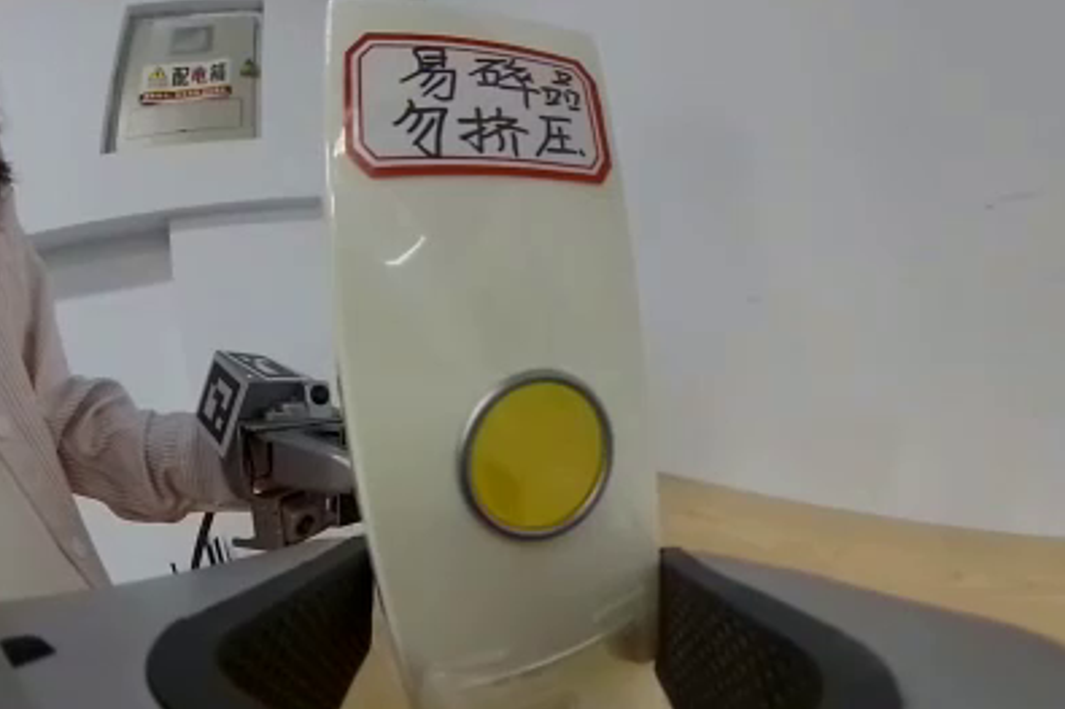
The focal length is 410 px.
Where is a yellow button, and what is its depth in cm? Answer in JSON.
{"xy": [535, 459], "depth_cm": 8.7}
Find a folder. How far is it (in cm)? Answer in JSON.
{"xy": [459, 292], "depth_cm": 9.2}
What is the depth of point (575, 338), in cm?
9.1
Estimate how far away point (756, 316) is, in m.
0.452
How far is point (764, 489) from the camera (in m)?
0.466
